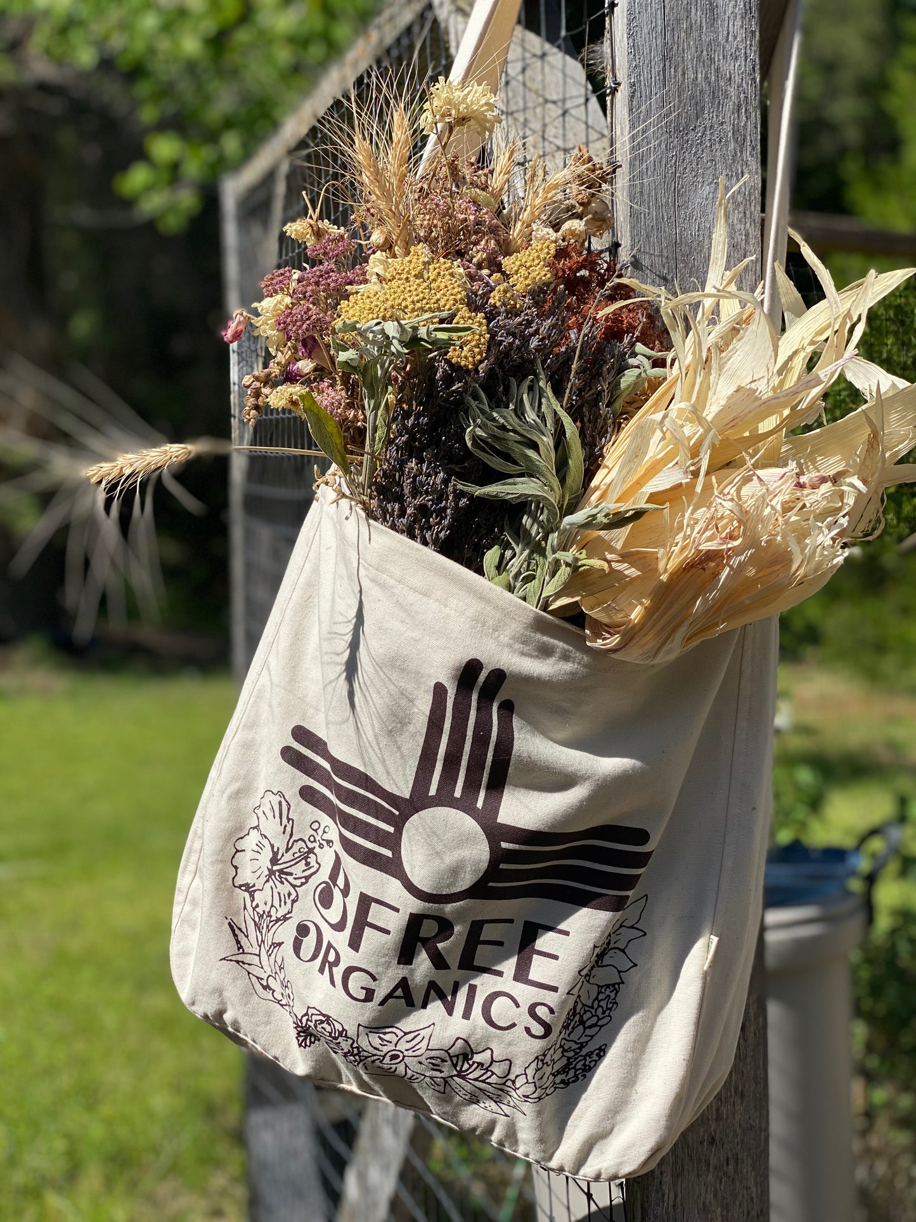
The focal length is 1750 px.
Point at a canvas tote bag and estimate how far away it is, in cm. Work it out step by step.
Position in the image: (480, 855)
Opposite edges: (265, 631), (710, 1095)
Size in the image = √((710 − 265)² + (1095 − 631)²) = 643 px
Actual size ≈ 41.4 cm
Distance = focal length × actual size ÷ size in the image = 1750 × 41.4 ÷ 643 = 112.7 cm
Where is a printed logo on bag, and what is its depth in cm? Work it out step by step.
Position in the image: (437, 875)
Opposite edges: (269, 791), (606, 1047)
Size in the image = √((606 − 269)² + (1047 − 791)²) = 423 px
Actual size ≈ 27.3 cm
Distance = focal length × actual size ÷ size in the image = 1750 × 27.3 ÷ 423 = 112.9 cm
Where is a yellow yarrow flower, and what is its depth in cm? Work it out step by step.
Position in the image: (420, 299)
Opposite edges: (371, 283), (485, 324)
Size in the image = √((485 − 371)² + (324 − 283)²) = 121 px
Actual size ≈ 7.4 cm
Distance = focal length × actual size ÷ size in the image = 1750 × 7.4 ÷ 121 = 107.0 cm
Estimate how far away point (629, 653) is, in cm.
106.1
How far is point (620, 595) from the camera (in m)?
1.067
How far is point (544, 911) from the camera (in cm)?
112.5
